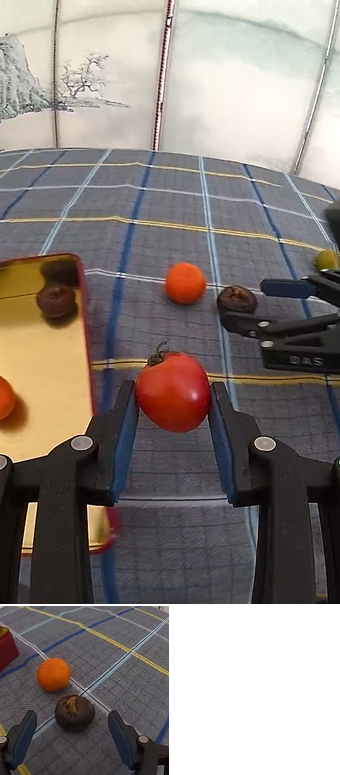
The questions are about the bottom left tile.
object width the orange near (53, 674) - 0.041 meters.
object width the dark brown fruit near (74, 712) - 0.037 meters.
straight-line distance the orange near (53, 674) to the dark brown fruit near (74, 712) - 0.052 meters.
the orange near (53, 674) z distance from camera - 0.151 meters.
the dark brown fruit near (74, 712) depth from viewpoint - 0.120 meters.
